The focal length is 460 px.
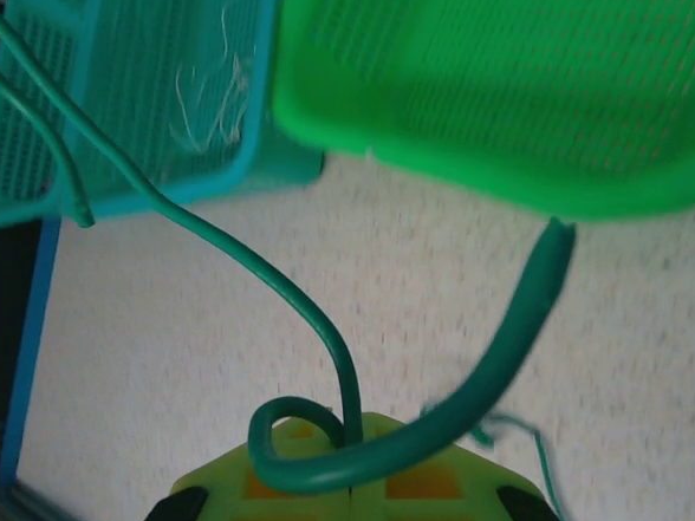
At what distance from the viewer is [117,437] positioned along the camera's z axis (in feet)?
1.59

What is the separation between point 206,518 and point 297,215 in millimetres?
340

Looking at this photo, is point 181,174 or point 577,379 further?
point 181,174

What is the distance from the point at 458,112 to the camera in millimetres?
313

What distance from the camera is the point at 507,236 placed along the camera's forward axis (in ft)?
0.93

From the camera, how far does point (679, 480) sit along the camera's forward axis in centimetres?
21.7

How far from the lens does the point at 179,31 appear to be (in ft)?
1.63

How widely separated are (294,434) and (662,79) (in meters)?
0.28

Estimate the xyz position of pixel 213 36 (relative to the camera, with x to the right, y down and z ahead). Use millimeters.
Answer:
(-146, -244, 500)

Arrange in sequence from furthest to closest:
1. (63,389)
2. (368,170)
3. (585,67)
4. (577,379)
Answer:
(63,389) → (368,170) → (585,67) → (577,379)

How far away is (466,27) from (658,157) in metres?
0.16

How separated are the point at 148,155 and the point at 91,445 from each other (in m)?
0.33

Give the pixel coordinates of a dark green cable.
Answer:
[514, 331]

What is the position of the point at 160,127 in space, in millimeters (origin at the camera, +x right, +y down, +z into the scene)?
(-195, -139, 479)

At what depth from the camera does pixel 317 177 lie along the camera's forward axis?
38.2 cm

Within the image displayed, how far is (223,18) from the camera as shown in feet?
1.62

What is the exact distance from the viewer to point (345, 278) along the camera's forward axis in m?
0.35

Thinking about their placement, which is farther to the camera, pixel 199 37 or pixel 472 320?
pixel 199 37
